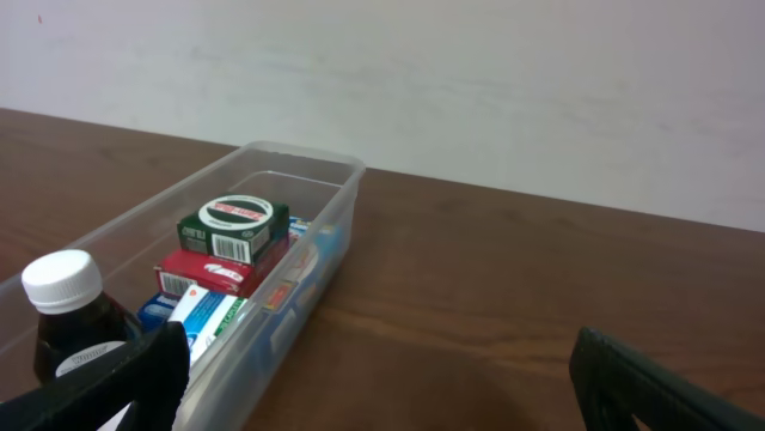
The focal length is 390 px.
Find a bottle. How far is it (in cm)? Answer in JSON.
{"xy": [86, 325], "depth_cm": 19.5}
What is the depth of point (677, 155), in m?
0.519
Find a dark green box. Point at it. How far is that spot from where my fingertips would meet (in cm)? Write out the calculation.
Where the fingertips would meet: pixel (378, 356), depth ≈ 9.5 cm
Dark green box: pixel (230, 231), depth ≈ 27.4 cm
Forward = object depth - fingertip depth = 27.4 - 9.5 = 17.9 cm
Right of the fingertips ≈ -10.5 cm
Down from the fingertips ≈ -2.2 cm
Distance = √(forward² + right² + down²) = √(17.9² + (-10.5)² + (-2.2)²) = 20.9 cm
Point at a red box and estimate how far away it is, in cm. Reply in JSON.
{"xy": [187, 268], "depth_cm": 27.5}
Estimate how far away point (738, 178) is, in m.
0.520
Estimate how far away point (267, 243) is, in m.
0.294
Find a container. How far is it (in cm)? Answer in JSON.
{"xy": [301, 177], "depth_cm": 40.5}
